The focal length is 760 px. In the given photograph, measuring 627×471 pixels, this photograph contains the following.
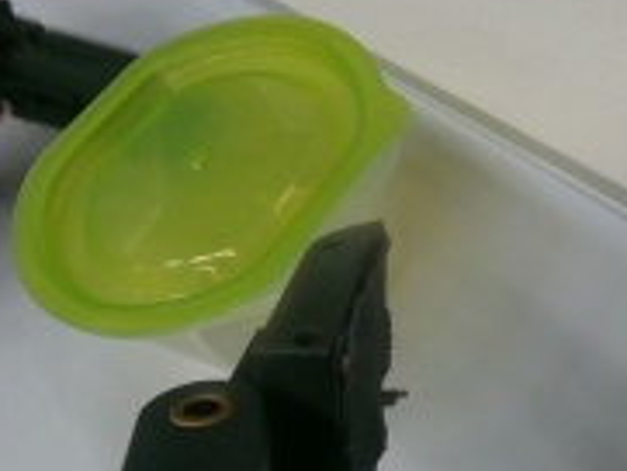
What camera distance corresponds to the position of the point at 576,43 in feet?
0.779

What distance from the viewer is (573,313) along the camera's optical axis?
0.197m

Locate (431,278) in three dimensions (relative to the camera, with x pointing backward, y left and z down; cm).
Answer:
(-22.5, -3.6, 1.3)

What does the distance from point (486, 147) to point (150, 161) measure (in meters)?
0.105

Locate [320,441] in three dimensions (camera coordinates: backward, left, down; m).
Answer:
(-0.077, -0.001, 0.021)

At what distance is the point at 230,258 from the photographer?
189 millimetres

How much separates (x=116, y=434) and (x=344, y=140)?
0.120m

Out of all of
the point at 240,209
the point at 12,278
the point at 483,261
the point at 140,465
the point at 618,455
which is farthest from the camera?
the point at 12,278

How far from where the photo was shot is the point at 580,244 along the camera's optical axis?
0.684ft

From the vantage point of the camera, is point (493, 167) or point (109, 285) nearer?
point (109, 285)

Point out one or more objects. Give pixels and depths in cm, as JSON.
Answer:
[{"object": "tub", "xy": [195, 178], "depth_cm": 21.1}]

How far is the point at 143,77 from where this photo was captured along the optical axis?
0.764 ft

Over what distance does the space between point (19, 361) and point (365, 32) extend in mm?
171

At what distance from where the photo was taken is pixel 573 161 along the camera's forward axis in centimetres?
21.2

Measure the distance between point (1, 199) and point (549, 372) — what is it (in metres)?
0.251

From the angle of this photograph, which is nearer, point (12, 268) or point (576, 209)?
point (576, 209)

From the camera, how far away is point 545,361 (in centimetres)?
19.3

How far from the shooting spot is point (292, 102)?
21.2 centimetres
